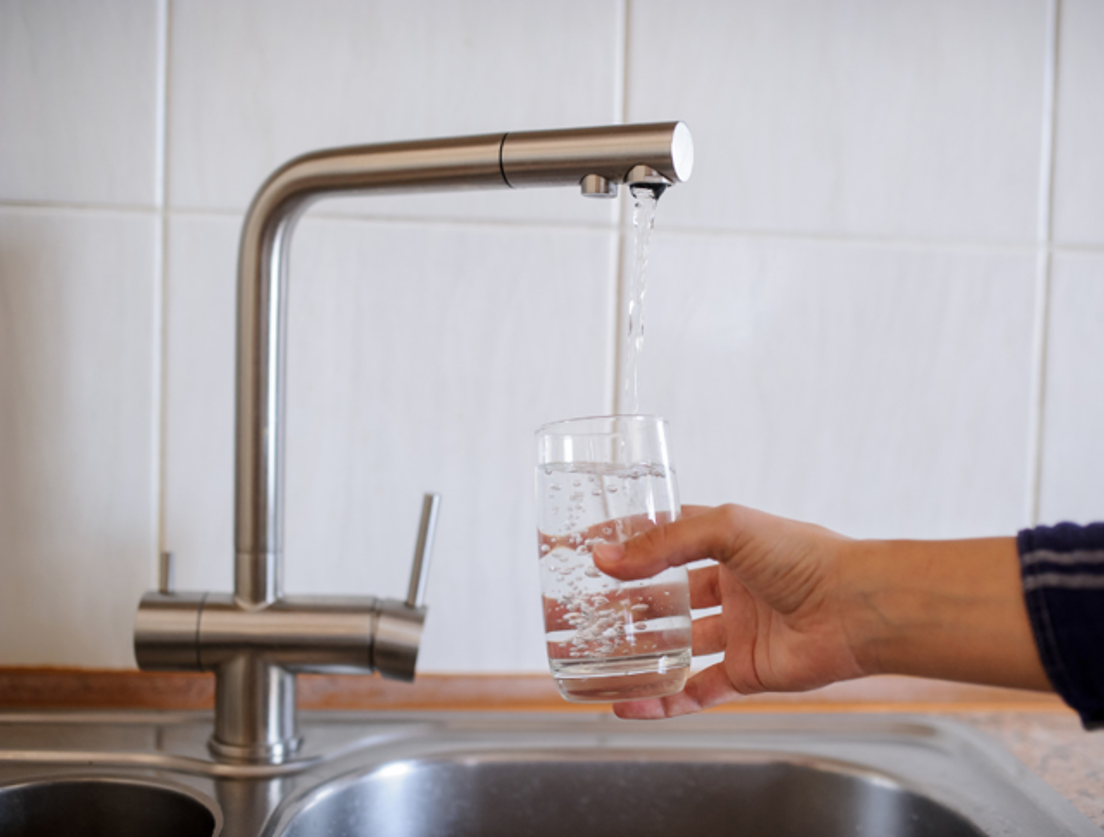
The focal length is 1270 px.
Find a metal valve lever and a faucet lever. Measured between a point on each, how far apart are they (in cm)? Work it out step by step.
Metal valve lever: pixel (409, 611), depth ≈ 62.6 cm
Faucet lever: pixel (423, 551), depth ≈ 63.8 cm
Difference in the image plane ≈ 2.9 cm
Depth difference = 63.8 − 62.6 = 1.2 cm
Total distance = √(difference in the image plane² + depth difference²) = √(2.9² + 1.2²) = 3.1 cm
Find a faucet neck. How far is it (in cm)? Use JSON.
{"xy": [380, 178], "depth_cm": 58.0}
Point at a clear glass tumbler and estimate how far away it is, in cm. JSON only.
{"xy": [589, 599], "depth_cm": 50.8}
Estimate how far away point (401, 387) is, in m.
0.730
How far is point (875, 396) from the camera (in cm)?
75.3
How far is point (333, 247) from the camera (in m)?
0.724
